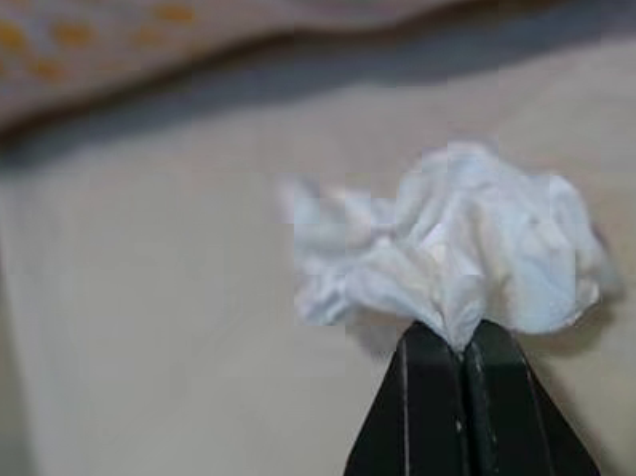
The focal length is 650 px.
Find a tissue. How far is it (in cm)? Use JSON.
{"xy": [445, 251], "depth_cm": 11.1}
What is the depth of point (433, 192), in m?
0.120
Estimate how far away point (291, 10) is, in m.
0.198
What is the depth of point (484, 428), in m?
0.077
